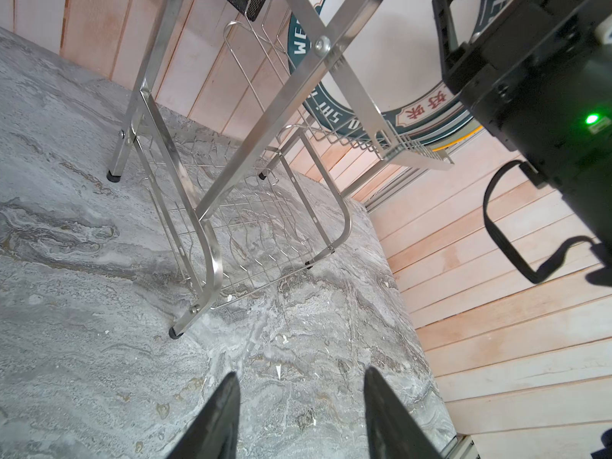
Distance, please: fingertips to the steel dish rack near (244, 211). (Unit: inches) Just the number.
17.4
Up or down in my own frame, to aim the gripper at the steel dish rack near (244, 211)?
down
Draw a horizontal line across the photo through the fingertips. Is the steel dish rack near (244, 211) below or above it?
above
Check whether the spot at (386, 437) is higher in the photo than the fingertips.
no
